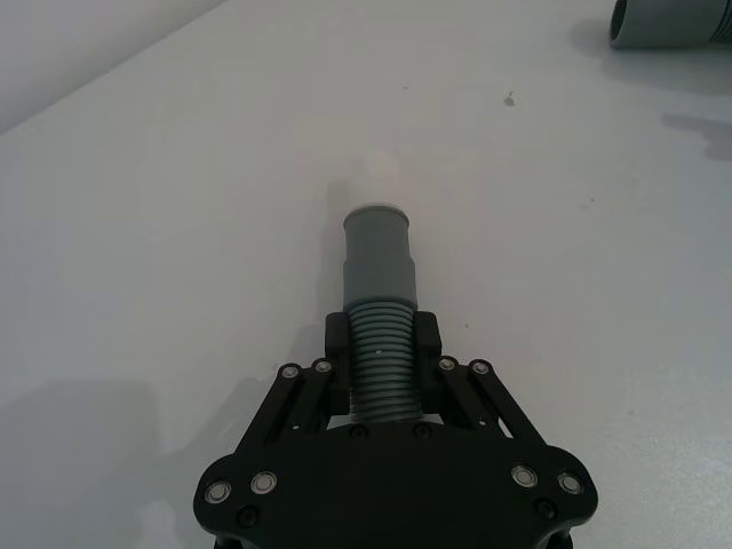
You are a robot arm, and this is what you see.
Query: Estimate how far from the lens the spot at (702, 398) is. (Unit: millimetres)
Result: 152 mm
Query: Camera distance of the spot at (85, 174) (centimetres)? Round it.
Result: 20 cm
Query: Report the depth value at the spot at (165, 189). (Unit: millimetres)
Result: 190 mm
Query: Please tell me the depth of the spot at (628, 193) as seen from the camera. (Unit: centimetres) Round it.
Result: 19 cm
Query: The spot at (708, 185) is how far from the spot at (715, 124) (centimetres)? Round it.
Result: 4 cm
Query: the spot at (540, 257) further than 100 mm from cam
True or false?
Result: True
